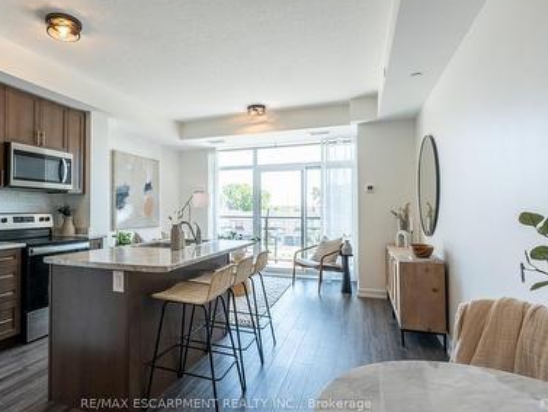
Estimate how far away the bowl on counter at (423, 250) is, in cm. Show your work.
Opposite edges: (411, 249), (433, 249)
Real size ~ 21.3 cm
Apparent size = 433 - 411 = 22 px
Focal length ~ 360 px
Depth = focal length * real size / apparent size = 360 * 21.3 / 22 = 348.5 cm
